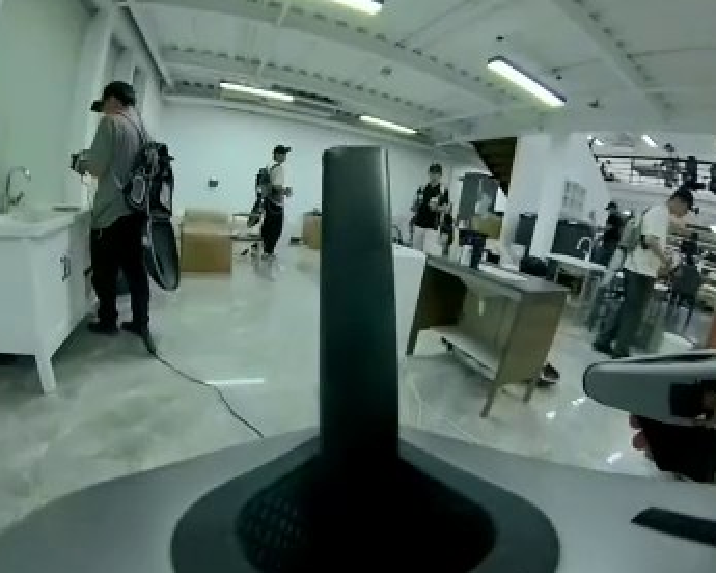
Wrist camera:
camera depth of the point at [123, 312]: 2.09 meters
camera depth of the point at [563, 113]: 3.77 meters
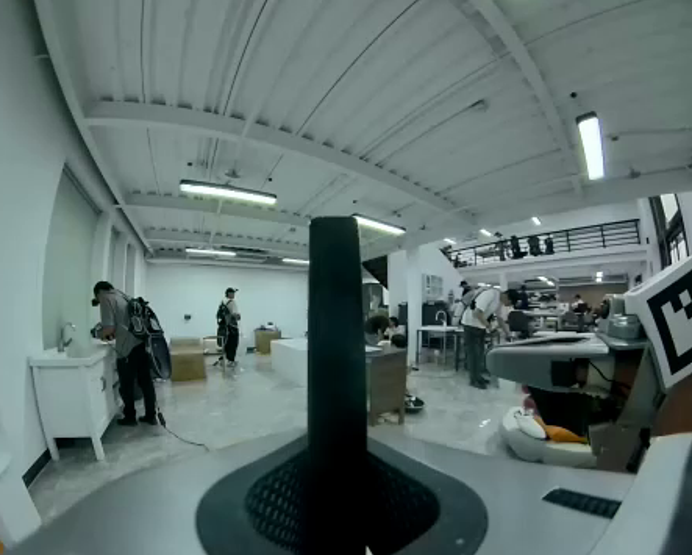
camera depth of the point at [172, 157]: 2.27 meters
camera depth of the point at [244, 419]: 2.07 meters
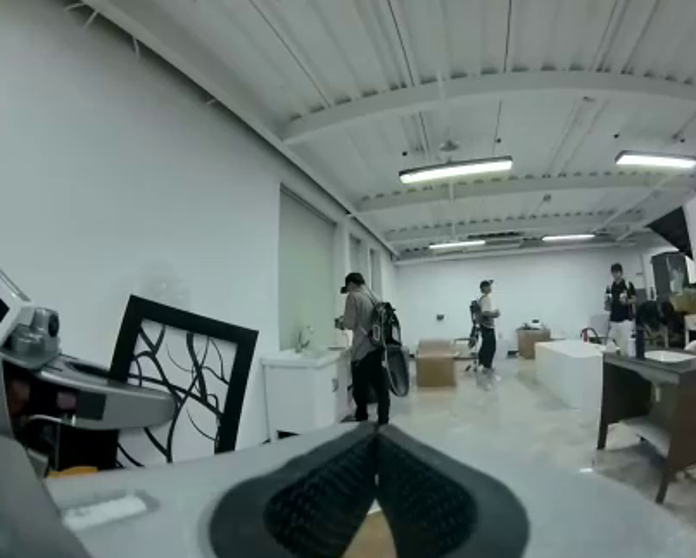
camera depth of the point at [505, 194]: 3.20 meters
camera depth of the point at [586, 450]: 1.27 meters
